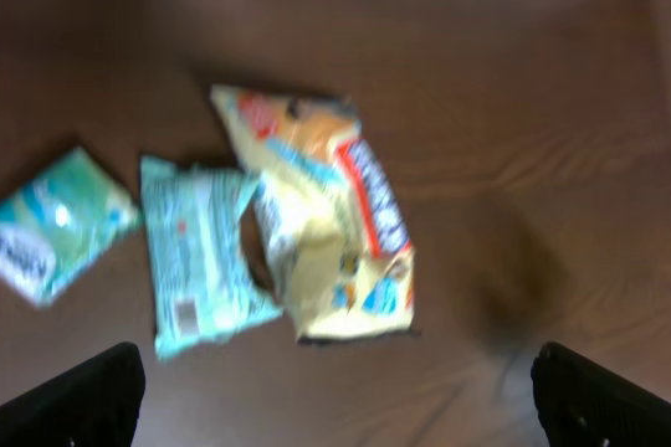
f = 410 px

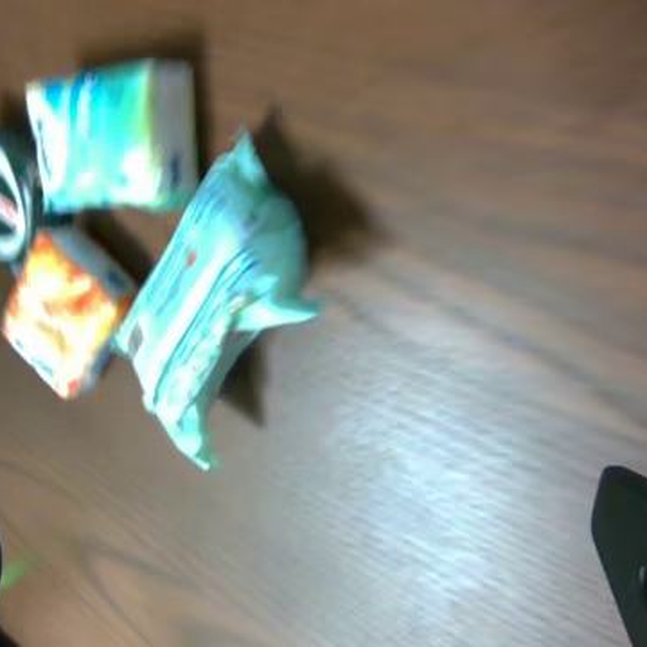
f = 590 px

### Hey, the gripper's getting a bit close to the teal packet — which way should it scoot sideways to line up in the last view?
left

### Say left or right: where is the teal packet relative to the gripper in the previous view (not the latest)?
left

